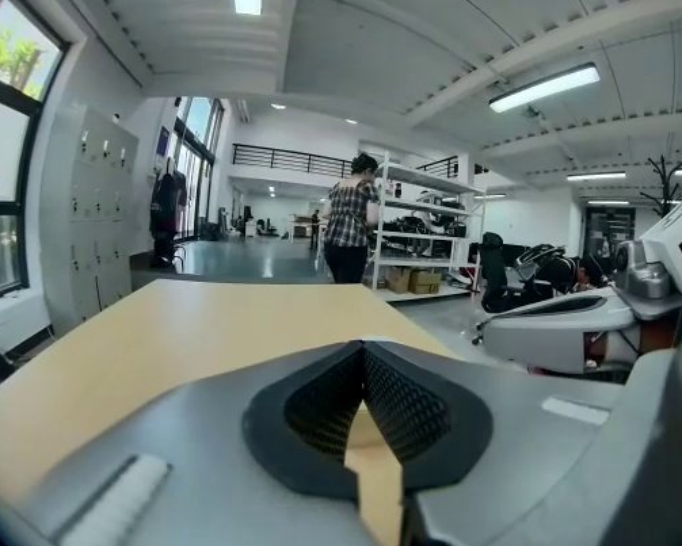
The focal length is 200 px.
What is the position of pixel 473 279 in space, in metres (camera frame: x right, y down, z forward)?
(2.333, 0.176, 3.203)

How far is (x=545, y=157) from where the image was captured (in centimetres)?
246.6

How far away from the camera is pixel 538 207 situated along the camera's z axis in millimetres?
3894

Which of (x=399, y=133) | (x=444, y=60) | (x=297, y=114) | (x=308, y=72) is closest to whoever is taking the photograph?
(x=444, y=60)

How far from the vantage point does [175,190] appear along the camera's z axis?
2.234 meters

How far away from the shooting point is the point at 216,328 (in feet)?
1.734

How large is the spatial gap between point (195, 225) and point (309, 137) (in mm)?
3618

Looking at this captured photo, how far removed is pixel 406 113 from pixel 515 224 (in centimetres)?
463.1

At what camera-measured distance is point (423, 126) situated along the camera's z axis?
8.595 feet

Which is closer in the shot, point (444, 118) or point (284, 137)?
point (444, 118)

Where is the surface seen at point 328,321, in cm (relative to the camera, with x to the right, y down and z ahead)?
(-3.9, 15.4, 64.6)

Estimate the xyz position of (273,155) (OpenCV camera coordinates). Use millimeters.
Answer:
(-1653, -2718, 4245)

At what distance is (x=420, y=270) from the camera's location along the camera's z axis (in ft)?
9.195

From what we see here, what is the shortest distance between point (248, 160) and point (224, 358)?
515.9cm

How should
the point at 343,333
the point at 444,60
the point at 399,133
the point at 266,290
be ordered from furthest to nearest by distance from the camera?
the point at 399,133 > the point at 444,60 > the point at 266,290 > the point at 343,333

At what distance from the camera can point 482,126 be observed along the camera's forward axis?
2273mm

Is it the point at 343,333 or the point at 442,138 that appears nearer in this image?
the point at 343,333

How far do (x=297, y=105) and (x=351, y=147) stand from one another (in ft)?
9.030

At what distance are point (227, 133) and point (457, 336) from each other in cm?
605.5

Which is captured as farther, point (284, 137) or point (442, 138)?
point (284, 137)

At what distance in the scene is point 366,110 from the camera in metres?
2.319

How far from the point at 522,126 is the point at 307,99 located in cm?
322.2

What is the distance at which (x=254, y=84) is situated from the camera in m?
1.776
